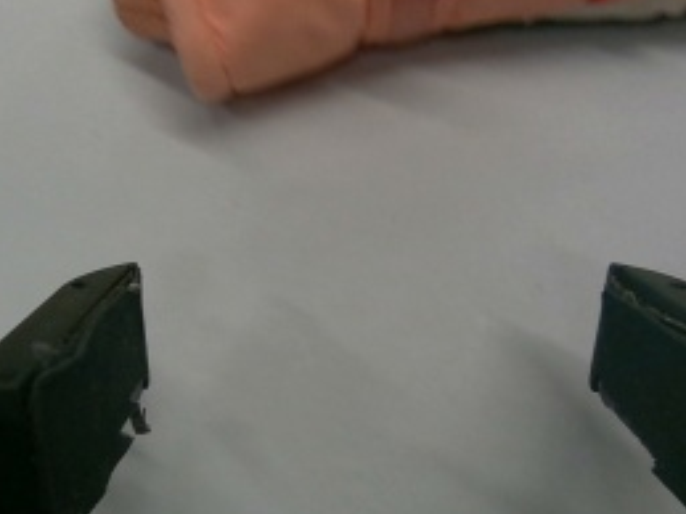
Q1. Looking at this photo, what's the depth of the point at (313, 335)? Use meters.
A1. 0.129 m

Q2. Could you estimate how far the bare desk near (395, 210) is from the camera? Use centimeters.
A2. 14.5 cm

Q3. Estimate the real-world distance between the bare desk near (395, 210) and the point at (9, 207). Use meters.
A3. 0.101 m

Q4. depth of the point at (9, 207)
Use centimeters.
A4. 14.7 cm

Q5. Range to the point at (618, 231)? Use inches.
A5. 5.6 in

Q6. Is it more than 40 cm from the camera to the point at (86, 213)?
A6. nope

